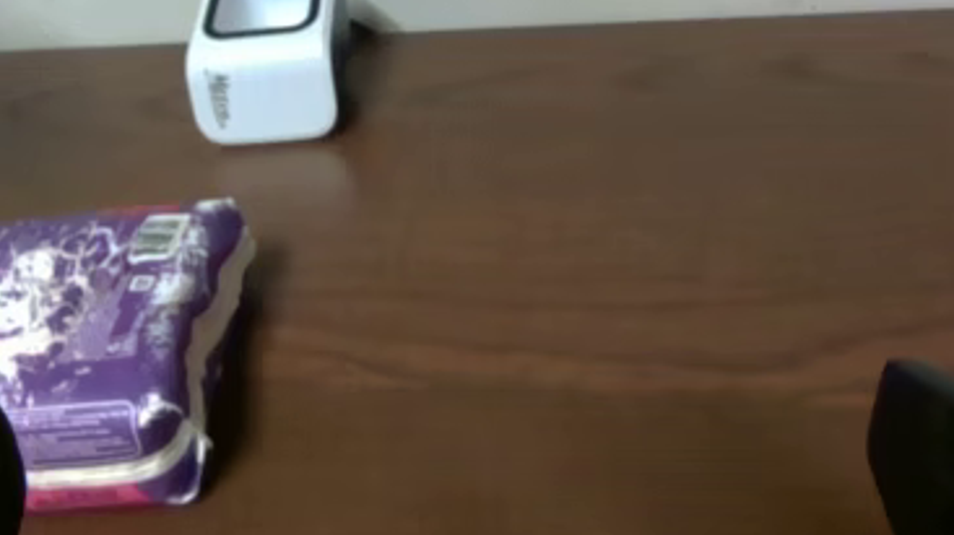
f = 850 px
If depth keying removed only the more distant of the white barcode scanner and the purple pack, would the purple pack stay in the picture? Yes
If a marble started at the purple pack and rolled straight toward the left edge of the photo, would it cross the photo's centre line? No
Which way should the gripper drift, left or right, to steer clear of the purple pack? Right
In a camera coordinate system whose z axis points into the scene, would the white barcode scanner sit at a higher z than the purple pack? Yes
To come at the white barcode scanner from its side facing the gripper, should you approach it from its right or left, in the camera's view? Right
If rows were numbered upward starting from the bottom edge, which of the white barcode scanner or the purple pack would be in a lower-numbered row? The purple pack
